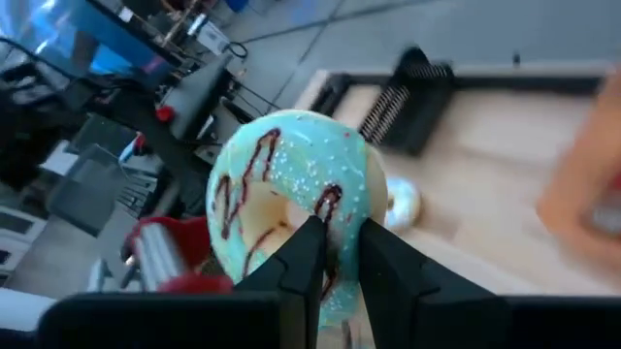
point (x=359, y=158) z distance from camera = 4.2 in
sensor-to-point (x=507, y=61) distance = 58.6 in
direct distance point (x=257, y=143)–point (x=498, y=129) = 16.4 in
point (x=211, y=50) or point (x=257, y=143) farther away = Point (x=211, y=50)
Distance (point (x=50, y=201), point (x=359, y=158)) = 83.8 in
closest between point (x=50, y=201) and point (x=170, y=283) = Point (x=170, y=283)
